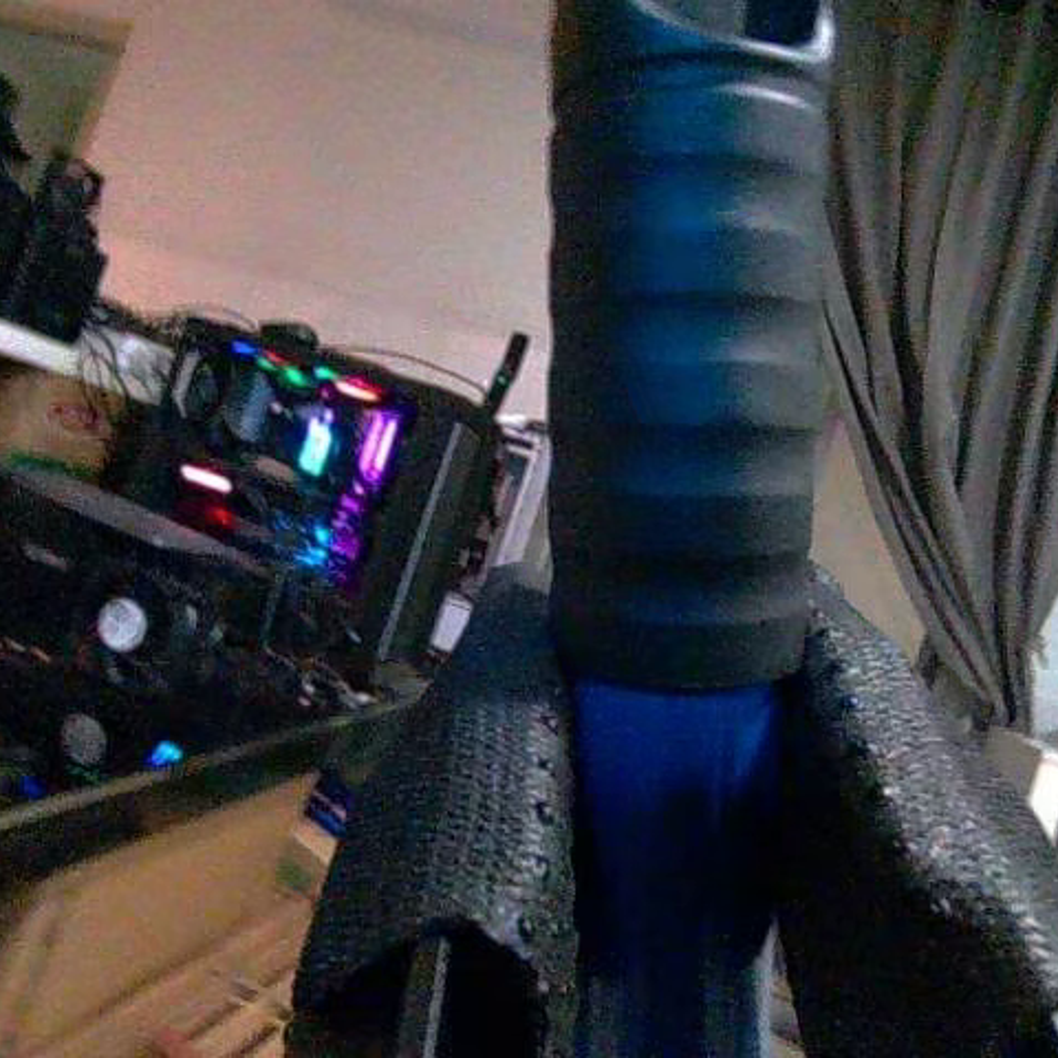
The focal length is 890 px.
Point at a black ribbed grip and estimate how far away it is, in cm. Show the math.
Location: (688, 126)
Opposite edges: (555, 341), (817, 346)
Size in the image = sqrt((817 - 555)**2 + (346 - 341)**2) = 262 px
True size ~ 2.0 cm
Distance from the camera = focal length * true size / size in the image = 890 * 2.0 / 262 = 6.8 cm
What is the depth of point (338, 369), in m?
1.173
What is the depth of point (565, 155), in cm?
6.8
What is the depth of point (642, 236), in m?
0.064
